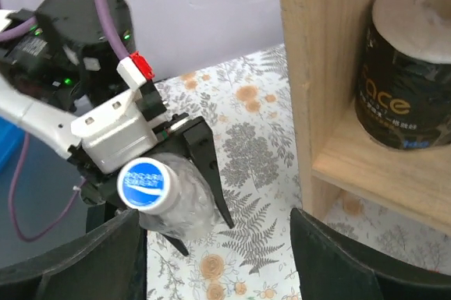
> In this picture, the crinkled bottle @ (182,208) is left of the gripper or right?
left
> Measured only along the gripper's pointing direction, how far away from the fingertips is the crinkled bottle @ (182,208) in mm?
26mm
